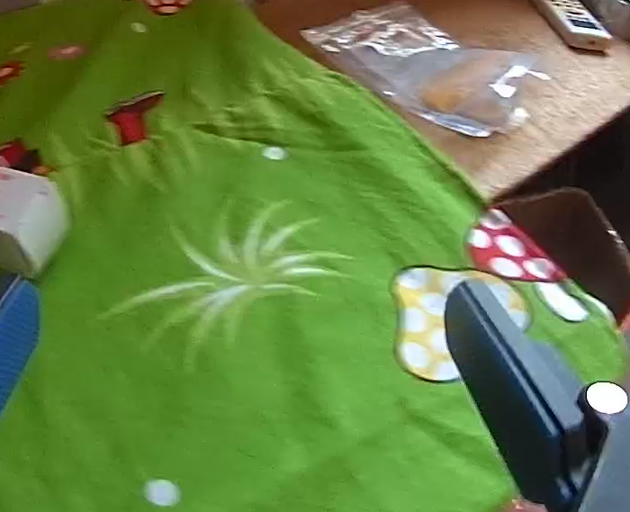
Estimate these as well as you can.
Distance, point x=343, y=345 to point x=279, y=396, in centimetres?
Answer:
3.3 centimetres.
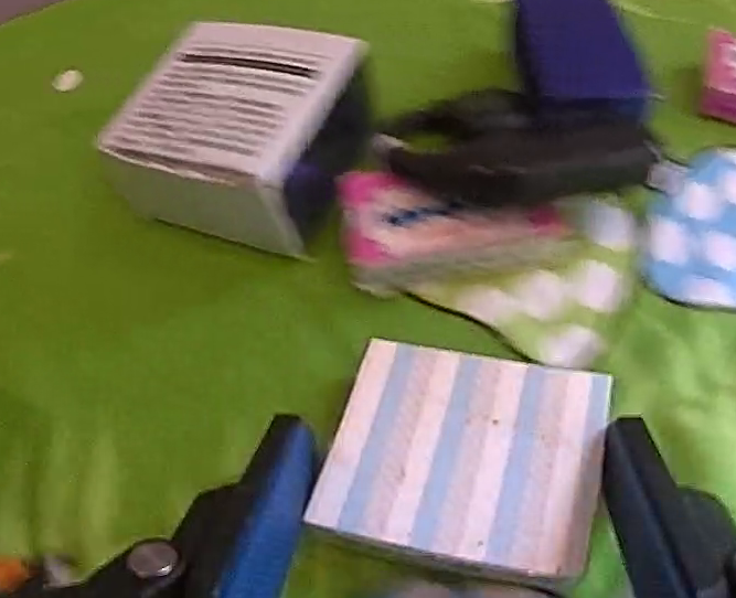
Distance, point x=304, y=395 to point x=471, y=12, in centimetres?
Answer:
13.4 centimetres.
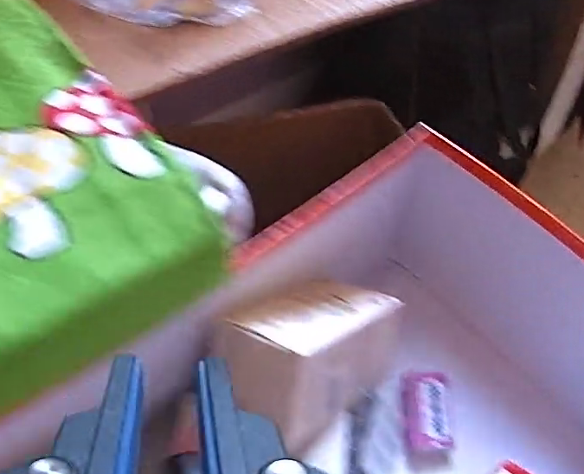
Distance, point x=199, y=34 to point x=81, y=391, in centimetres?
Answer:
23.7 centimetres.
